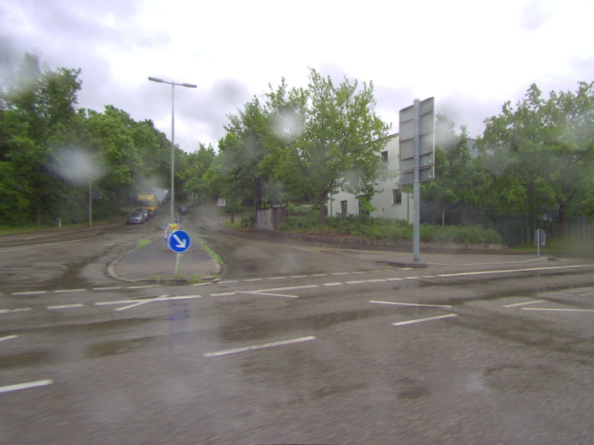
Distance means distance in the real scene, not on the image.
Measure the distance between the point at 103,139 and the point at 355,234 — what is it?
3010cm

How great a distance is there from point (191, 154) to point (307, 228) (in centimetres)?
5643

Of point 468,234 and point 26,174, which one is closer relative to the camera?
point 468,234

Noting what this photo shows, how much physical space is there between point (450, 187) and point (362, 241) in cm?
814

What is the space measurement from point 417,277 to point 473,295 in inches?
96.3

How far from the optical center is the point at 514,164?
98.7 feet

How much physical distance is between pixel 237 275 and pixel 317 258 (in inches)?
207

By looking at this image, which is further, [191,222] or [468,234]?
[468,234]

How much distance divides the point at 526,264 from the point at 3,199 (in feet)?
110

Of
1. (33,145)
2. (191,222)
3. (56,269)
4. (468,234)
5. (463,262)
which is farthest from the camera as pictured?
(33,145)

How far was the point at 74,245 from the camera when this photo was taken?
719 inches

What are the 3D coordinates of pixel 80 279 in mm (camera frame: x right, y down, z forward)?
(-5453, 1371, 9241)

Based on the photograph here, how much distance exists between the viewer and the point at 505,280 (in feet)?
32.1

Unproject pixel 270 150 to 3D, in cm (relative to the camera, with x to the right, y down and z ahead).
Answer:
(-224, -599, 3150)

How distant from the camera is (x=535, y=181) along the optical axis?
82.0ft

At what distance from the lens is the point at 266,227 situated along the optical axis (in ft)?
112

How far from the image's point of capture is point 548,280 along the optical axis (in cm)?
1006

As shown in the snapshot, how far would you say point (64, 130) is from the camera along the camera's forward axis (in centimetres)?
2882

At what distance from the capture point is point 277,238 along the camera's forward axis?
2890 centimetres

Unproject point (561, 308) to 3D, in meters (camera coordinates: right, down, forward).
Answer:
(4.83, 1.51, 6.61)

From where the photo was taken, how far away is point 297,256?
15673 millimetres

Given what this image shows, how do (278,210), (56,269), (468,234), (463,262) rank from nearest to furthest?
(56,269), (463,262), (468,234), (278,210)

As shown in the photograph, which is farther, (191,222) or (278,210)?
(278,210)
